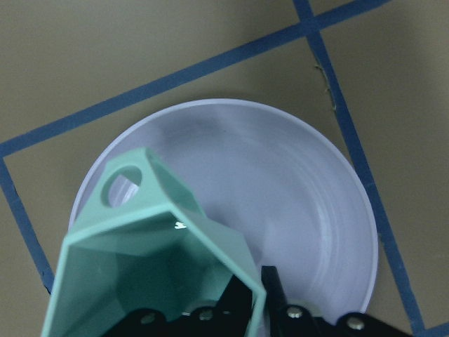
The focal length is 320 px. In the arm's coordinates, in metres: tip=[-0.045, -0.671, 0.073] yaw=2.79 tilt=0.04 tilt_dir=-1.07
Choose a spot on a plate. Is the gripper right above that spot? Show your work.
Plate: pixel (264, 175)
Spot straight below the gripper: (251, 286)
Error right in the image ~ 0.012 m
Error up in the image ~ 0.048 m
Image right, in the arm's axes = (cos(yaw), sin(yaw)) = (cos(2.79), sin(2.79)) = (-0.939, 0.344)
Image up, in the arm's axes = (-sin(yaw), cos(yaw)) = (-0.344, -0.939)
Move = error right * image right + error up * image up = 0.012 * (-0.939, 0.344) + 0.048 * (-0.344, -0.939) = (-0.028, -0.041) m
New position = tip + move = (-0.045, -0.671) + (-0.028, -0.041) = (-0.073, -0.712) m
Length of the move = sqrt((-0.028)**2 + (-0.041)**2) = 0.050 m
Lined up (within 0.02 m)? 0.050 >= 0.02, so no
